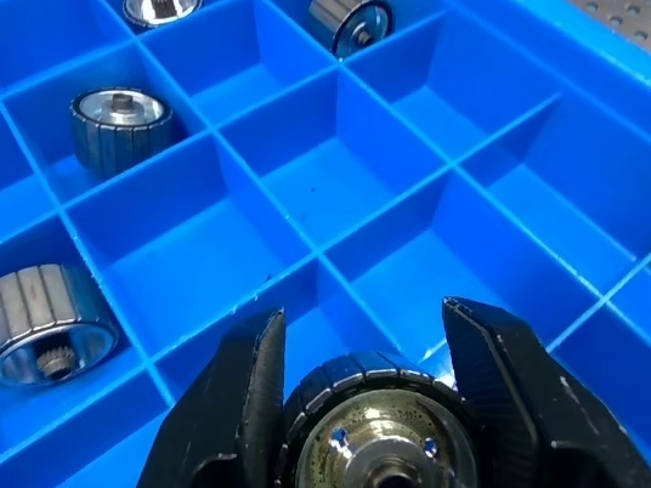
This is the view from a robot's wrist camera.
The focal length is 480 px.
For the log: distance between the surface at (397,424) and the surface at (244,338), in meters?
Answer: about 0.028 m
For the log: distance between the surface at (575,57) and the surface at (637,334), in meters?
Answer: about 0.088 m
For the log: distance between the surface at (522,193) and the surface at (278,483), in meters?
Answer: about 0.150 m
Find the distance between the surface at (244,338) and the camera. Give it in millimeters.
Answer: about 80 mm
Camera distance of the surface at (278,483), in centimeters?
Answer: about 7.3 cm
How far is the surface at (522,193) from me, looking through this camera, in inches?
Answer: about 7.3 in
